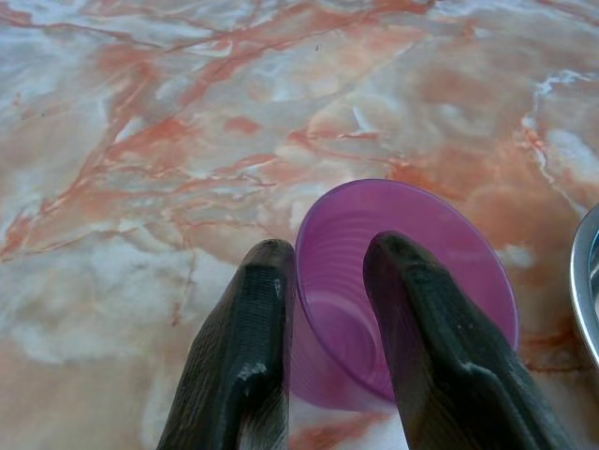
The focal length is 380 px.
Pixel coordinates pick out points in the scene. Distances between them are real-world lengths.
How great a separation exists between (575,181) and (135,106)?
0.327 metres

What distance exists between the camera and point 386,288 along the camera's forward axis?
0.086 m

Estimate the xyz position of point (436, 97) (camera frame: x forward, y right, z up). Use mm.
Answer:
(316, 112, 108)

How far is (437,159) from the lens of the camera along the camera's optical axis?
270mm

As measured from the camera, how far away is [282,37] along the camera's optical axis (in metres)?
0.365

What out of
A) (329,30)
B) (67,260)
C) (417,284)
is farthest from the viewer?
(329,30)

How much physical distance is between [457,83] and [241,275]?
1.056 ft

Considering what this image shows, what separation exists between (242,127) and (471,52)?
0.797ft

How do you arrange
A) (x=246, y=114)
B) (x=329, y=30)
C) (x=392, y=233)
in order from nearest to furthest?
(x=392, y=233) < (x=246, y=114) < (x=329, y=30)

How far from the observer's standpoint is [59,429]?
0.527 ft

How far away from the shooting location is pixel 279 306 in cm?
6.8

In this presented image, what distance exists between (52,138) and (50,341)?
0.156 meters

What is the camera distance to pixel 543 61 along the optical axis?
0.359 m

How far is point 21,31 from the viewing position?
0.357 m

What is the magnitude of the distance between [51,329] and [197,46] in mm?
272

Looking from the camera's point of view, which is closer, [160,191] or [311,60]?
[160,191]

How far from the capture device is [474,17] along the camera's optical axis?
0.409 m

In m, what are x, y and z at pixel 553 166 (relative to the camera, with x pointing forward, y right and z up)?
(0.272, 0.181, 0.043)

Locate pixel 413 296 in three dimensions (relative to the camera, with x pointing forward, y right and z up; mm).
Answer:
(70, 20, -13)

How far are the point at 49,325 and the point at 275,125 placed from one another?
7.47 inches

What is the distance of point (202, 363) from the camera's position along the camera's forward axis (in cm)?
6.0

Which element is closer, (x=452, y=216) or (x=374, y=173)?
(x=452, y=216)

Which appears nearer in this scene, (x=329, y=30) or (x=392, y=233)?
(x=392, y=233)
